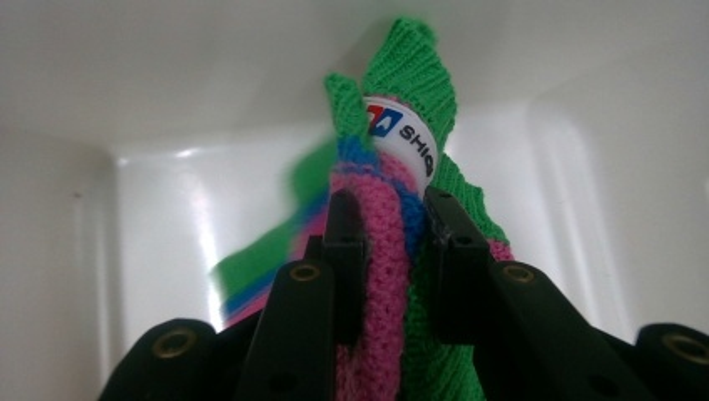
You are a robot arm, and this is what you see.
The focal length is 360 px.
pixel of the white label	x=402, y=134
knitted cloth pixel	x=390, y=251
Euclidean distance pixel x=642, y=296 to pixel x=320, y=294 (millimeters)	191
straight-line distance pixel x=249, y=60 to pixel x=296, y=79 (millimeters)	22
